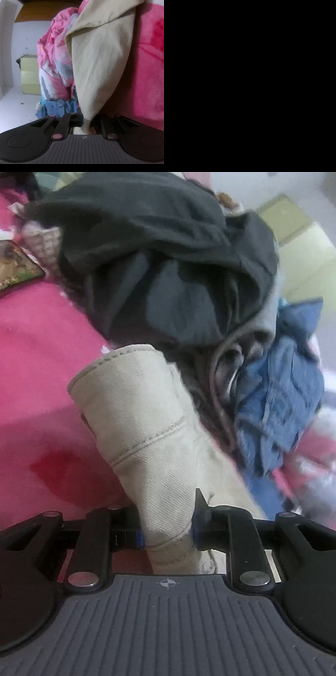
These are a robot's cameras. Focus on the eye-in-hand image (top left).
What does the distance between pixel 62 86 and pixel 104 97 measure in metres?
0.666

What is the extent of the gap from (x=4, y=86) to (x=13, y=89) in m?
0.465

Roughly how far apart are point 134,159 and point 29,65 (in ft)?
8.519

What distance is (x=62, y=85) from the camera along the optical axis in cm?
73.8

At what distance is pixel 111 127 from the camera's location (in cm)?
6.5

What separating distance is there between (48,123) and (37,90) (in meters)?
2.693

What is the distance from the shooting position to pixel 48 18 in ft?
5.965

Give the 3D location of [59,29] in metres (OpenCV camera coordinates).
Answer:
(-0.243, -0.556, 0.855)

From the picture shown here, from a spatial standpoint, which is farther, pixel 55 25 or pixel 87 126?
pixel 55 25

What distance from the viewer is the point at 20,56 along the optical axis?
7.669ft

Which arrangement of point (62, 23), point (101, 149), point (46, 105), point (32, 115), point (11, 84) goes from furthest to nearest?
point (11, 84)
point (32, 115)
point (62, 23)
point (46, 105)
point (101, 149)

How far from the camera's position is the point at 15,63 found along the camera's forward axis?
2371 millimetres

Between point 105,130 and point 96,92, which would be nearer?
point 105,130

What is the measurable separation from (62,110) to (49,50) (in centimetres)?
54.7

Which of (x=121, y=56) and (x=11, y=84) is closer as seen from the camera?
(x=121, y=56)

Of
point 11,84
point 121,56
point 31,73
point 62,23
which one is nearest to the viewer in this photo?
point 121,56

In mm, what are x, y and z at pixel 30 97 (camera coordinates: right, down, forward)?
(-1465, 431, 2357)

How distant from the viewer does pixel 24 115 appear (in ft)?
5.704

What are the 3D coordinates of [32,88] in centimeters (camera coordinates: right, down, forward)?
(-139.6, 18.0, 239.4)

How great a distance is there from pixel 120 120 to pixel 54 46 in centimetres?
83.9

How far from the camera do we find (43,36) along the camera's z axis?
3.020 ft

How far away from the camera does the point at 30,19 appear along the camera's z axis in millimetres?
1704

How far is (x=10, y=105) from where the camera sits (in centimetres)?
186.7
